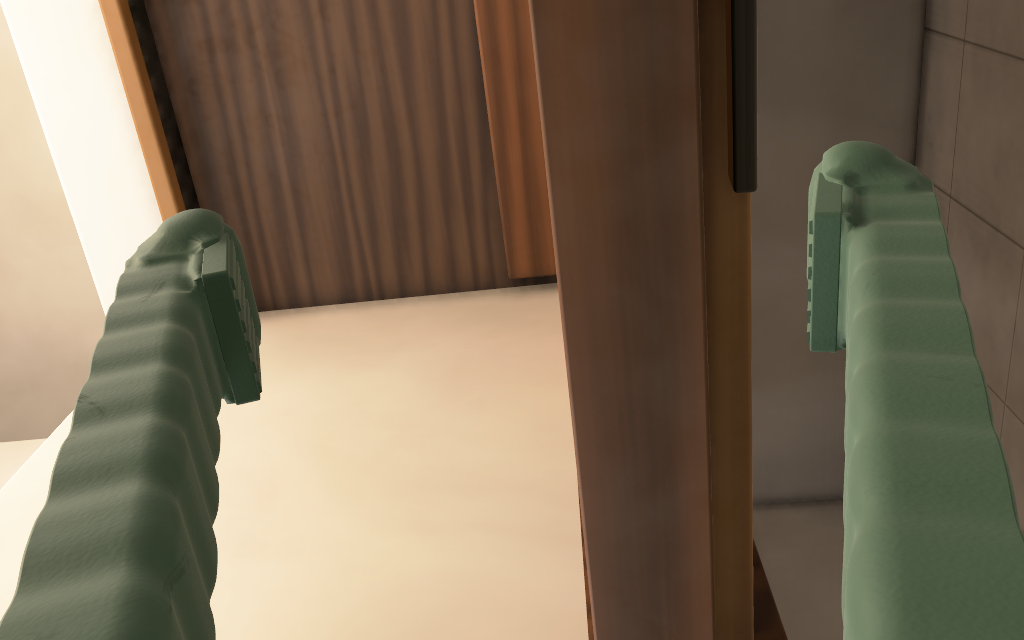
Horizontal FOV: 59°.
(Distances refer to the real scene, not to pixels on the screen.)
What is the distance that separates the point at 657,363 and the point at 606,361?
0.021 meters

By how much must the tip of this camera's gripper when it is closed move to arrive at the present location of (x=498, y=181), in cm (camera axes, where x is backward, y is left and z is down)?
(-109.3, 2.3, -18.6)

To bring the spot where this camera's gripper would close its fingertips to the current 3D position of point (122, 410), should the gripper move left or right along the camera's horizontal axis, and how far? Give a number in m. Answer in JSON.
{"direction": "left", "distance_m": 0.066}

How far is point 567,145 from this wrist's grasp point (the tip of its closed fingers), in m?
0.123

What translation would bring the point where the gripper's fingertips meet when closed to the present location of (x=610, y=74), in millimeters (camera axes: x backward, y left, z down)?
(-99, -33, -72)

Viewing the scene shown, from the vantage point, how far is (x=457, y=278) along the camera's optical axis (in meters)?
1.414

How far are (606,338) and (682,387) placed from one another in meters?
0.040

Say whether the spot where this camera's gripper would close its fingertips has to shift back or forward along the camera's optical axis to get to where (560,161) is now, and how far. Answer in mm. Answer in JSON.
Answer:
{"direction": "forward", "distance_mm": 115}

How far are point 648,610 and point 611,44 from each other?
0.268 metres

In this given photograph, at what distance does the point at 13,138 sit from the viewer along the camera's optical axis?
1.972 meters

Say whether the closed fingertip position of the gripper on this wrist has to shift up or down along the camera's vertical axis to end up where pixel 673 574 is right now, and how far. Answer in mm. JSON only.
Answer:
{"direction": "down", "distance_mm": 139}

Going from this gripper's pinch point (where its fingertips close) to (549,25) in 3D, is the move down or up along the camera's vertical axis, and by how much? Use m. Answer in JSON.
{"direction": "up", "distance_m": 0.089}

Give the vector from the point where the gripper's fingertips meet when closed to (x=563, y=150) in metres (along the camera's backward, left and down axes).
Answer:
(-0.113, -0.017, -0.047)

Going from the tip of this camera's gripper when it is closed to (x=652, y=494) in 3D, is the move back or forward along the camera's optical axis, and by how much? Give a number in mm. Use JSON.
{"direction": "forward", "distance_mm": 176}

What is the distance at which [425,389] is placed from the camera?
3.753 ft

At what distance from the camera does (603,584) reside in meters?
0.434

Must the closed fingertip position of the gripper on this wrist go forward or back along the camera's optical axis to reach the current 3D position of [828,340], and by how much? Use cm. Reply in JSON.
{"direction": "back", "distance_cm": 3.7}

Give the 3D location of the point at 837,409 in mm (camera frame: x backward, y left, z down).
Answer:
(-2204, -798, 219)

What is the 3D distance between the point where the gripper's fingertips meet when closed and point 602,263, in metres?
0.135

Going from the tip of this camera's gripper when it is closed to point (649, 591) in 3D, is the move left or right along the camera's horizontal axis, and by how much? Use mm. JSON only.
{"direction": "right", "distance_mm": 63}
